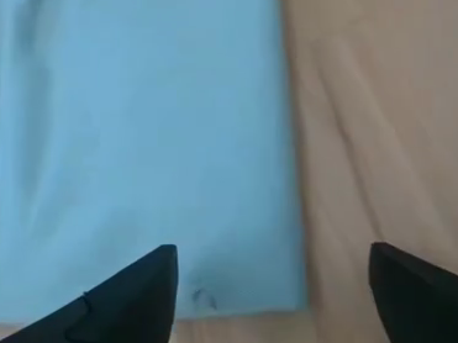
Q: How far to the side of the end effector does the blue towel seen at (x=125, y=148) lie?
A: Approximately 58 millimetres to the left.
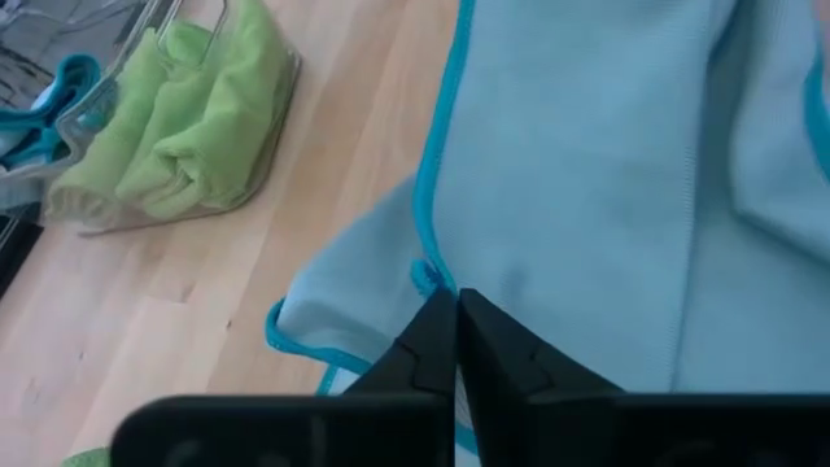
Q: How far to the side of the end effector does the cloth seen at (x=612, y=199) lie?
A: Approximately 61 millimetres to the right.
